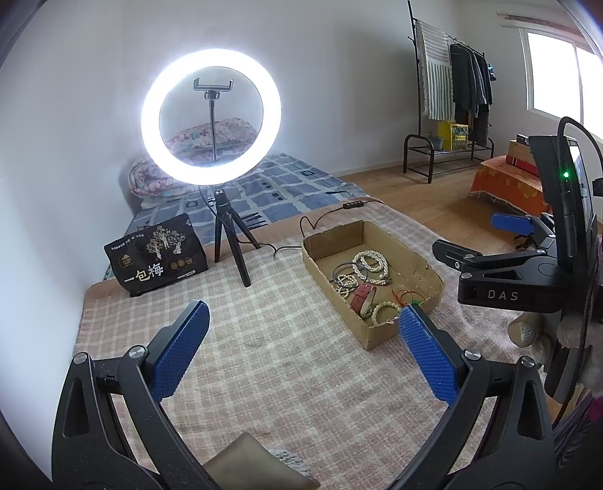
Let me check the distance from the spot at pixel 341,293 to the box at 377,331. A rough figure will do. 5 inches
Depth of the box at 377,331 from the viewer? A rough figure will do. 12 inches
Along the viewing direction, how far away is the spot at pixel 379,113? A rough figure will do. 72 inches
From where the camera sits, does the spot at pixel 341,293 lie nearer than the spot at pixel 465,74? Yes
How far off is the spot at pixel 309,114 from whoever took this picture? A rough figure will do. 64 inches
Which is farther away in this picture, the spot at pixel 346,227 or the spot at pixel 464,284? The spot at pixel 346,227
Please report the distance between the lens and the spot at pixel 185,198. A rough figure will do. 41 inches
